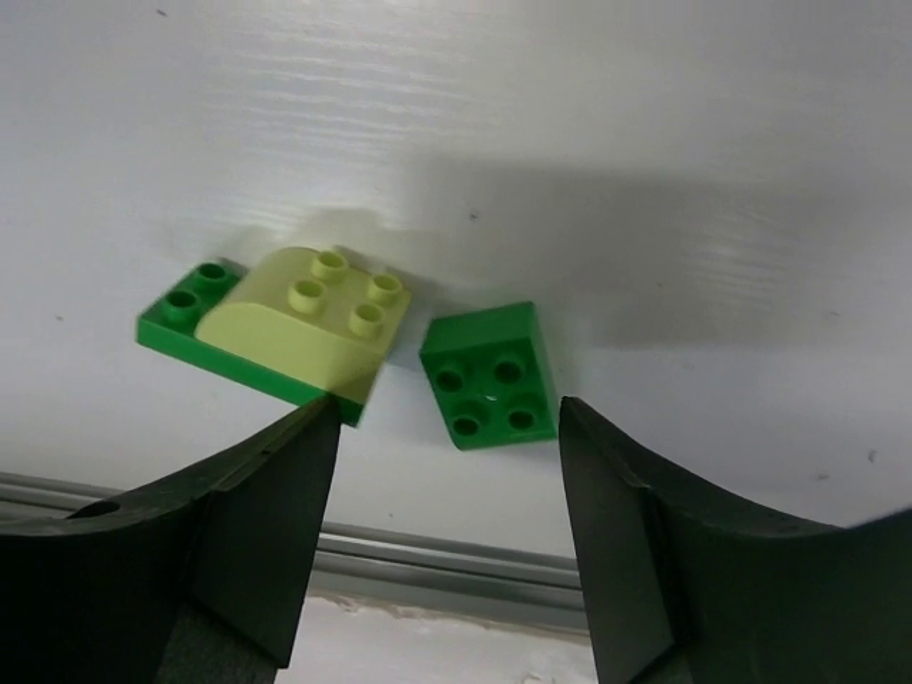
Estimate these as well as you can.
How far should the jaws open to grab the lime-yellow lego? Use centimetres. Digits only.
4
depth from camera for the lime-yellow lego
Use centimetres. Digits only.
14
